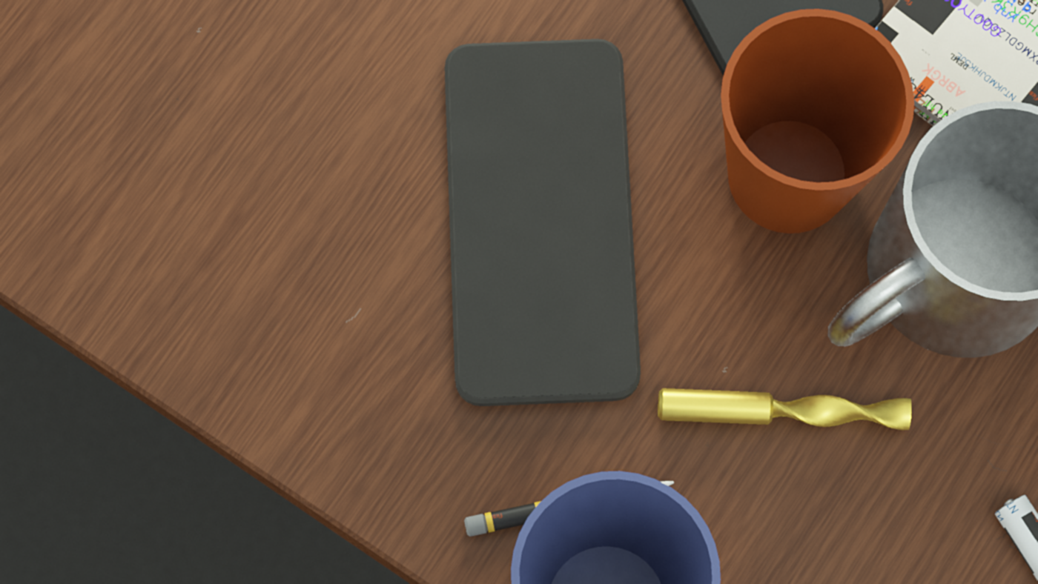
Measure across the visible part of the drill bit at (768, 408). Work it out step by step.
Physical size ~ 10.3 cm
Endpoints: (658, 404), (911, 414)
Apparent size = sqrt((911 - 658)**2 + (414 - 404)**2) = 253 px
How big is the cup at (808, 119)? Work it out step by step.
Physical size ~ 7.3 cm
Endpoints: (738, 46), (869, 182)
Apparent size = sqrt((869 - 738)**2 + (182 - 46)**2) = 189 px
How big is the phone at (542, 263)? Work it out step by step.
Physical size ~ 15.7 cm
Endpoints: (535, 41), (548, 403)
Apparent size = sqrt((548 - 535)**2 + (403 - 41)**2) = 362 px
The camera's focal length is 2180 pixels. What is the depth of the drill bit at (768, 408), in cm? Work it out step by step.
Distance = focal length * physical size / apparent size = 2180 * 10.3 / 253 = 88.8 cm
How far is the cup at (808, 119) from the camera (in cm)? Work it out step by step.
Distance = focal length * physical size / apparent size = 2180 * 7.3 / 189 = 84.2 cm
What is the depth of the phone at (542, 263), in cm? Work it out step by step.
Distance = focal length * physical size / apparent size = 2180 * 15.7 / 362 = 94.5 cm
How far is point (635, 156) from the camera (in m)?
0.923
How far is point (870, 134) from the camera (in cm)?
87.9
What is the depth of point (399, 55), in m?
0.935
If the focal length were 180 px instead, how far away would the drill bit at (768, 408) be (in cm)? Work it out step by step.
Distance = focal length * physical size / apparent size = 180 * 10.3 / 253 = 7.3 cm
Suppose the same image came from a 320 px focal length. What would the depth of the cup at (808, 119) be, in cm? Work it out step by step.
Distance = focal length * physical size / apparent size = 320 * 7.3 / 189 = 12.4 cm
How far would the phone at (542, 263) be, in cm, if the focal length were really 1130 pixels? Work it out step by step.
Distance = focal length * physical size / apparent size = 1130 * 15.7 / 362 = 49.0 cm
